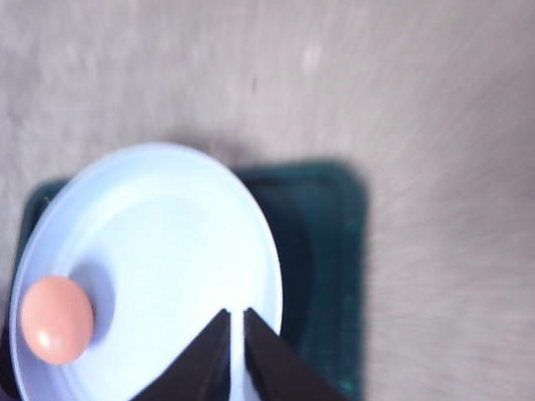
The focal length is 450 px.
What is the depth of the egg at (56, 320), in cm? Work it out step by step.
Physical size ≈ 5.6 cm
Endpoints: (56, 275), (56, 363)
Size in pixels = 363 - 275 = 88 px
Distance = focal length × physical size / size in pixels = 450 × 5.6 / 88 = 28.6 cm
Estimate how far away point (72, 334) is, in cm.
28.4
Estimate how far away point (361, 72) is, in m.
0.277
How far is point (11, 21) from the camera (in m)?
0.435
